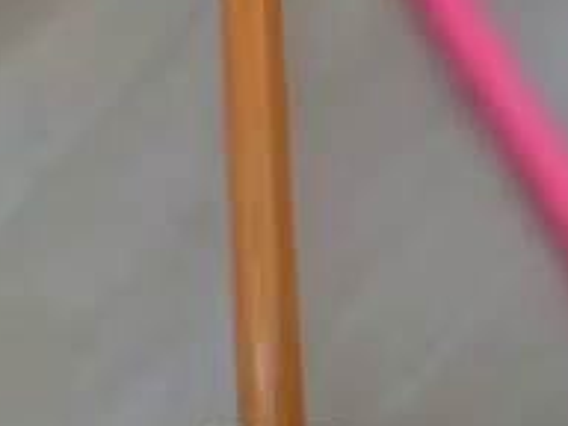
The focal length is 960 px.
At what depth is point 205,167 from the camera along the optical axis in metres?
0.158

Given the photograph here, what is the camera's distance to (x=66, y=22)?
168mm

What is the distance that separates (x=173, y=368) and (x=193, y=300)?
11mm

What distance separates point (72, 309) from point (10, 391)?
17mm

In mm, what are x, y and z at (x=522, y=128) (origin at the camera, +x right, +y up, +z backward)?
(37, 13, -156)

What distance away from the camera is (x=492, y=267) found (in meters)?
0.151

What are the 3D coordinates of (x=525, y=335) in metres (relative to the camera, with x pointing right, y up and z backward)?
(0.036, -0.019, -0.148)

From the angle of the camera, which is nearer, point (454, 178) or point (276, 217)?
point (276, 217)

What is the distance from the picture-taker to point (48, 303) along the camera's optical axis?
0.504 ft

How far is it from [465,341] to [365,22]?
5.5 centimetres

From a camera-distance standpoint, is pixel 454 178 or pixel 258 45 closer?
pixel 258 45

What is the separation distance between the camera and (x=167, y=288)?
0.502 ft

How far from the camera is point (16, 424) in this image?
0.486 feet

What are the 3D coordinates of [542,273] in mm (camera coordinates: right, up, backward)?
(39, -10, -150)

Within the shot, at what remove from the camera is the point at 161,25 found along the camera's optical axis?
0.546 feet

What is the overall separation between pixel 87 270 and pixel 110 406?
0.023 metres

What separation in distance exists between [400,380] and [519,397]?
0.69 inches

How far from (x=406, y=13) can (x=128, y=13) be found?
4.7 cm

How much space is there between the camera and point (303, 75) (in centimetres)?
16.2

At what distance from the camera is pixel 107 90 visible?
0.536ft
